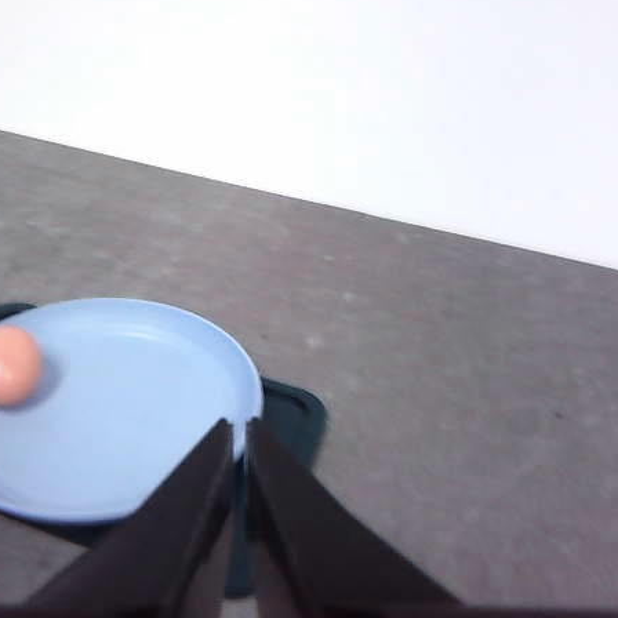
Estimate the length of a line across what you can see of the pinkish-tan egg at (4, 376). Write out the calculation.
Real size ≈ 5.1 cm
Edges: (4, 326), (4, 404)
Size in the image = 404 − 326 = 78 px
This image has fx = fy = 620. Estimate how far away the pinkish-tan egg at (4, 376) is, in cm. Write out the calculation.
Distance = focal length × real size ÷ size in the image = 620 × 5.1 ÷ 78 = 40.5 cm
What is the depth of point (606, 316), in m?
0.596
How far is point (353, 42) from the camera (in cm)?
65.6
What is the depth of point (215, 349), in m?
0.438
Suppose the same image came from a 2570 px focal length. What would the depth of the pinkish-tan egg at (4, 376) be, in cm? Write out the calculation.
Distance = focal length × real size ÷ size in the image = 2570 × 5.1 ÷ 78 = 168.0 cm
